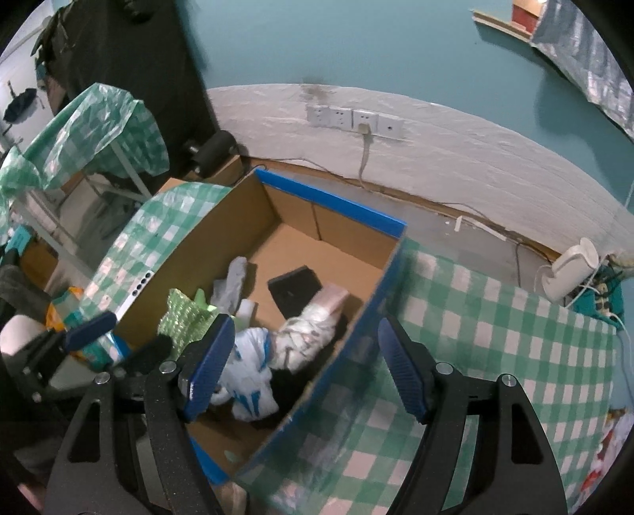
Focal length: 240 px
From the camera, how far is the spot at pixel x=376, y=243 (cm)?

28.3 centimetres

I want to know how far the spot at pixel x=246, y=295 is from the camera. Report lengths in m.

0.346 metres

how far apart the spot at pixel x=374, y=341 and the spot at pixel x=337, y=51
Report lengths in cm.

75.1 centimetres

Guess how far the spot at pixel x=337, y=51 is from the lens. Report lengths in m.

0.529 metres

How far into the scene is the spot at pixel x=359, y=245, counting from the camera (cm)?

31.0 centimetres

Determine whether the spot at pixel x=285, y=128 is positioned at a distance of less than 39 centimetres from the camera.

no

